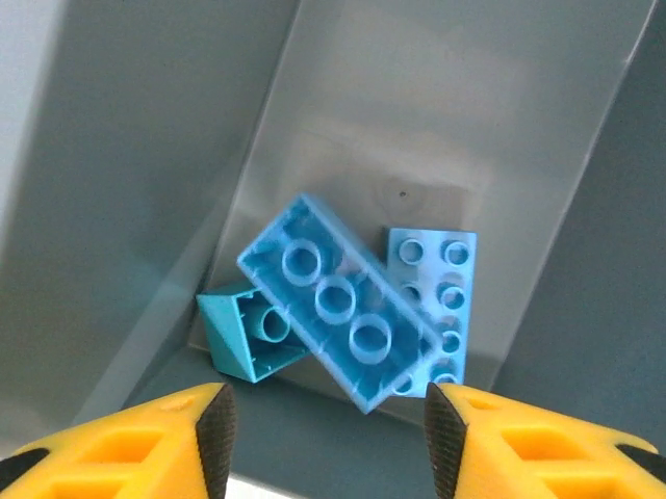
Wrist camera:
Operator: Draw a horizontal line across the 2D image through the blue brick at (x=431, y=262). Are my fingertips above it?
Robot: No.
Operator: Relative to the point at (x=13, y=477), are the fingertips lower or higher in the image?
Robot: Higher.
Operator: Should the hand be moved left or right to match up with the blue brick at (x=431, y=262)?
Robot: Right.
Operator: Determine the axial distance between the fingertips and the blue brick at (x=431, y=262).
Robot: Around 62 millimeters.
